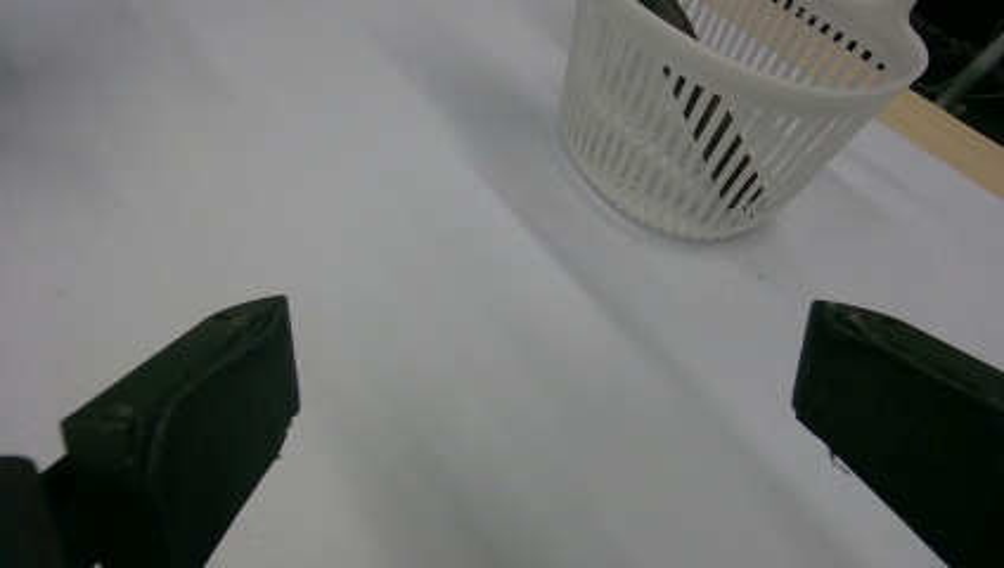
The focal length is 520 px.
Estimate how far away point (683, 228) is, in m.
0.24
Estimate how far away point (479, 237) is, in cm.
24.1
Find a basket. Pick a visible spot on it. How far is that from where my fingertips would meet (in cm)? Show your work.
Where the fingertips would meet: at (541, 313), depth ≈ 11.2 cm
Basket: at (709, 121), depth ≈ 19.3 cm
Ahead = object depth - fingertip depth = 19.3 - 11.2 = 8.1 cm
Right of the fingertips ≈ 6.9 cm
Down from the fingertips ≈ -6.7 cm
Distance = √(ahead² + right² + down²) = √(8.1² + 6.9² + (-6.7)²) = 12.6 cm
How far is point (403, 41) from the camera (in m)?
0.32
